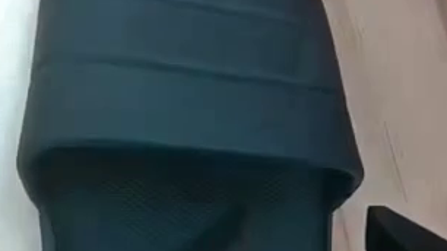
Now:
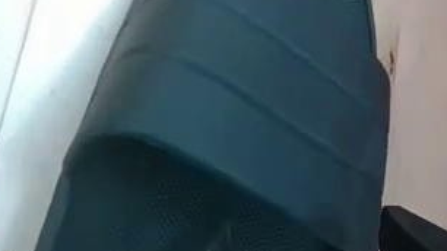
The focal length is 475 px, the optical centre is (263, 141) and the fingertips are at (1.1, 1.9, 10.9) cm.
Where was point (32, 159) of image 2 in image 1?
[22, 204]
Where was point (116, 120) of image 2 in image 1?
[37, 137]
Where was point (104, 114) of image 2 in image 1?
[30, 135]
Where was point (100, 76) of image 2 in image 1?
[26, 99]
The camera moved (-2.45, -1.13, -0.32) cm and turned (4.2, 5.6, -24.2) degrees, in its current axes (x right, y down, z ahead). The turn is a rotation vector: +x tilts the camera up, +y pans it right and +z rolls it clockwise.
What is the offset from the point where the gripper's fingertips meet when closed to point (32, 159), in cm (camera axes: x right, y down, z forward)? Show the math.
Same point in image 1: (22, 204)
Lens distortion: small
Without the rotation = (22, 204) rotated by (-4.2, -5.6, 24.2) degrees = (-52, 122)
Disparity in x = -52 - 32 = -84 px
Pixels from centre = -52 - 263 = -315 px
Depth = (focal length * move right - pixels from centre * move ahead) / disparity = (475 * (-2.45) - (-315) * (-0.32)) / (-84) = (-1163.75 - 100.8) / (-84) = -1264.55 / (-84) = 15.1 cm
Right of the camera = (x - centre x) * depth / focal length = (32 - 263) * 15.1 / 475 = -7.3 cm
Down from the camera = (y - centre y) * depth / focal length = (159 - 141) * 15.1 / 475 = 0.6 cm
From the fingertips = (right, down, depth) - fingertips = (-7.3, 0.6, 15.1) - (1.1, 1.9, 10.9) = (-8.4, -1.3, 4.2) cm
Between the fingers? no
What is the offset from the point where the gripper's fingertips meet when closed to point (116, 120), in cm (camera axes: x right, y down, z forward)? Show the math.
Same point in image 1: (37, 137)
Lens distortion: small
Without the rotation = (37, 137) rotated by (-4.2, -5.6, 24.2) degrees = (-5, 65)
Disparity in x = -5 - 116 = -121 px
Pixels from centre = -5 - 263 = -268 px
Depth = (focal length * move right - pixels from centre * move ahead) / disparity = (475 * (-2.45) - (-268) * (-0.32)) / (-121) = (-1163.75 - 85.76) / (-121) = -1249.51 / (-121) = 10.3 cm
Right of the camera = (x - centre x) * depth / focal length = (116 - 263) * 10.3 / 475 = -3.2 cm
Down from the camera = (y - centre y) * depth / focal length = (120 - 141) * 10.3 / 475 = -0.5 cm
From the fingertips = (right, down, depth) - fingertips = (-3.2, -0.5, 10.3) - (1.1, 1.9, 10.9) = (-4.3, -2.4, -0.6) cm
Between the fingers? no
